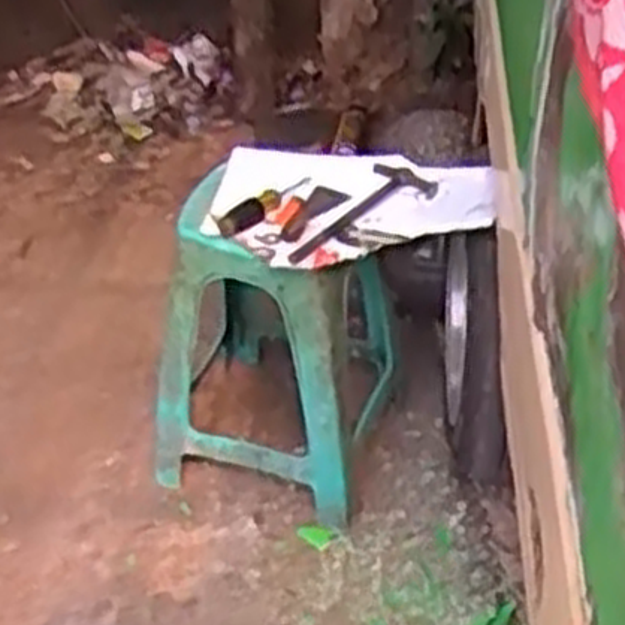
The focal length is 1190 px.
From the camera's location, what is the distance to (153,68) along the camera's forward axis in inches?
108.29

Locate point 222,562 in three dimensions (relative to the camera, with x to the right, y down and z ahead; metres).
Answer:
(-0.133, 0.370, 1.764)

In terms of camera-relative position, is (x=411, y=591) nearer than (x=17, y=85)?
Yes

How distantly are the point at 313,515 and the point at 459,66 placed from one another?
116.7 cm

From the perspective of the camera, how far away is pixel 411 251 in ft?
7.060

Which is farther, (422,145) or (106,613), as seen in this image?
(422,145)

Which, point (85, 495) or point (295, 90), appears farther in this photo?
point (295, 90)

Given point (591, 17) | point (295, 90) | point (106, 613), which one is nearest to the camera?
point (591, 17)

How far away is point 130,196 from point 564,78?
61.34 inches

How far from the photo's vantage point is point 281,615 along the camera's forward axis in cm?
168.3

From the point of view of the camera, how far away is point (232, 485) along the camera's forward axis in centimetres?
184.5

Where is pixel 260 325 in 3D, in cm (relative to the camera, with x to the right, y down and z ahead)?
(-8.6, 2.2, 203.7)

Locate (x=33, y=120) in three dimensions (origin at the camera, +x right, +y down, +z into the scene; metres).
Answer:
(-0.623, -0.430, 2.754)

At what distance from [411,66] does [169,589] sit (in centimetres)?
138.0

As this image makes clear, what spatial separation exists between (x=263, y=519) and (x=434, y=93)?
1162mm

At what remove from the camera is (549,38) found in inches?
44.77

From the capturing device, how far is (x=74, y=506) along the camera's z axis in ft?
6.014

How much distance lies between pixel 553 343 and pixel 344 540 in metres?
0.795

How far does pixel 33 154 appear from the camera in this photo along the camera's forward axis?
266.5 cm

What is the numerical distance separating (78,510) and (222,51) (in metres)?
1.249

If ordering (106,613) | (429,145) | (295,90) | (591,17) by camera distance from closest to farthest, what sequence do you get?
(591,17), (106,613), (429,145), (295,90)

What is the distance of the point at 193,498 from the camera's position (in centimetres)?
183.6

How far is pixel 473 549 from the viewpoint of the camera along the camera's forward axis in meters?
1.772
